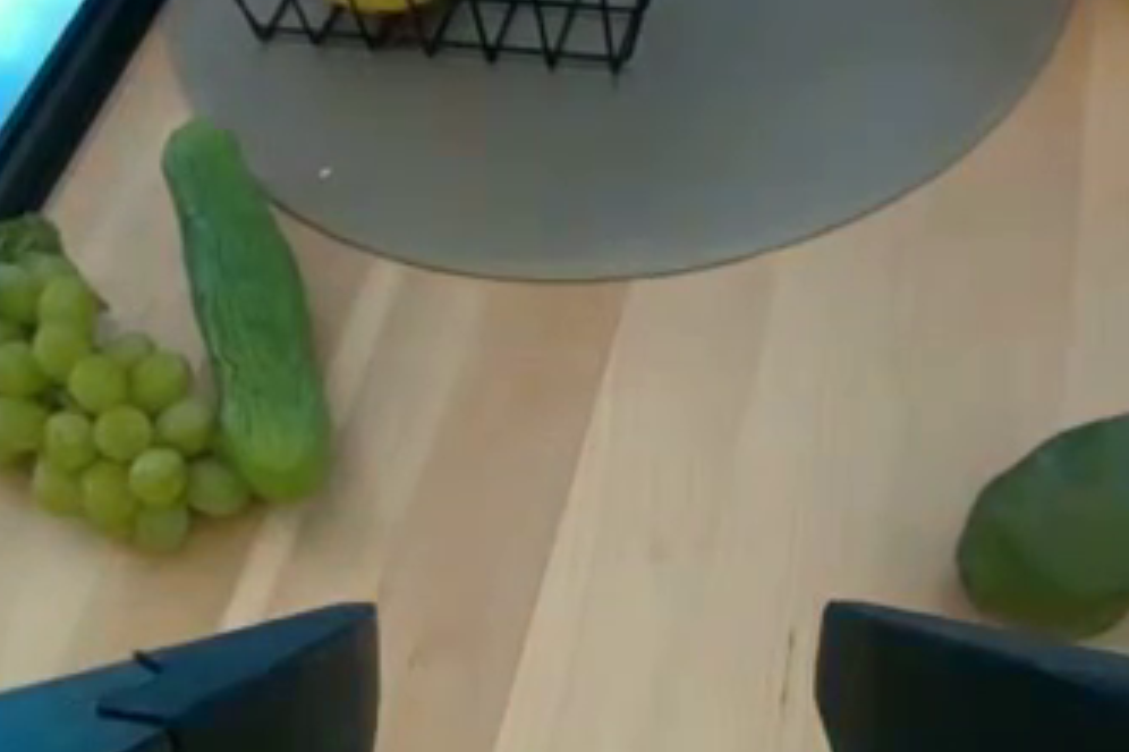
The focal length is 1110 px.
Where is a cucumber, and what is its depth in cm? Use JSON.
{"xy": [246, 358], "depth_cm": 35.3}
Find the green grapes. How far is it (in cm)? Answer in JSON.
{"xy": [69, 430], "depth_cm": 34.1}
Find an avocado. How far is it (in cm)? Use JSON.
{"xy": [1103, 522], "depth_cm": 28.4}
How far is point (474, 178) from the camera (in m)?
0.425
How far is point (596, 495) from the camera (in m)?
0.351
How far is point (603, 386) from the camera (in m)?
0.371
